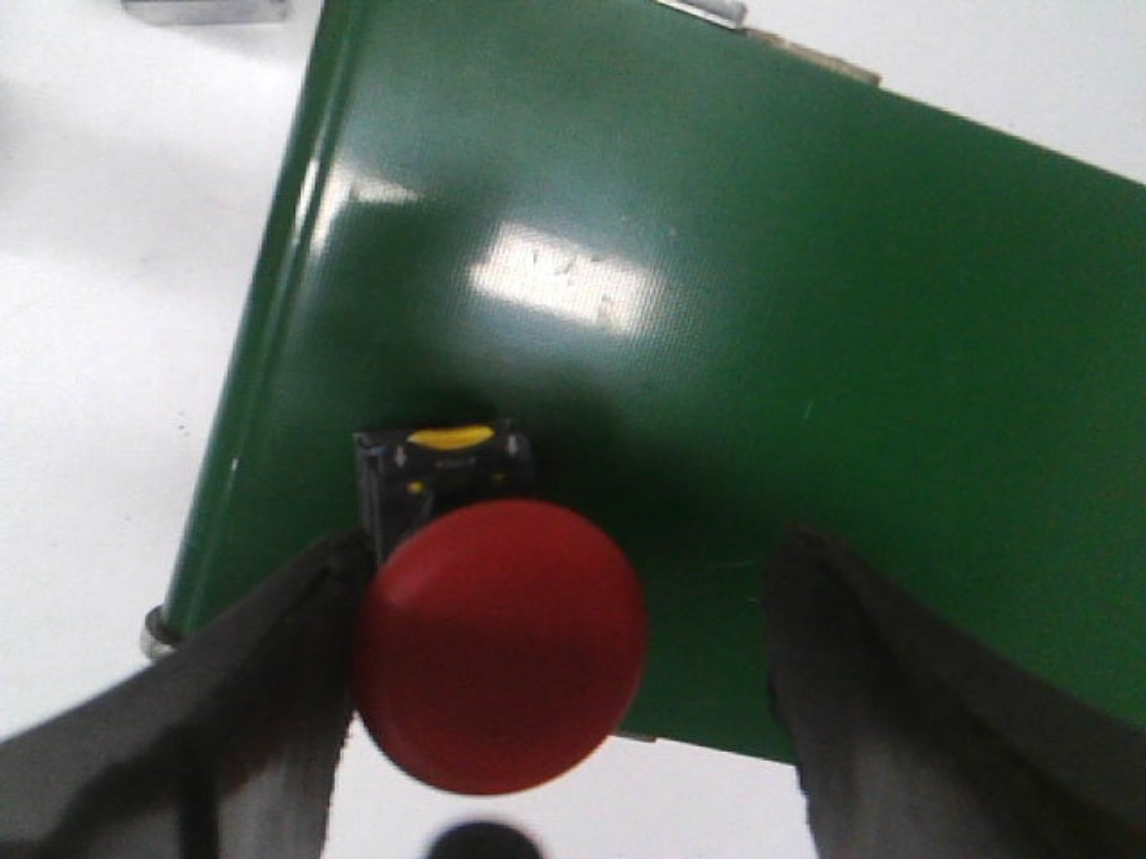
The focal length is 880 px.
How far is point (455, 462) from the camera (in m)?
0.152
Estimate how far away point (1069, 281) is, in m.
0.196
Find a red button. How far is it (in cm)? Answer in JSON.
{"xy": [498, 648], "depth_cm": 11.4}
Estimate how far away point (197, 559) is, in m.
0.178
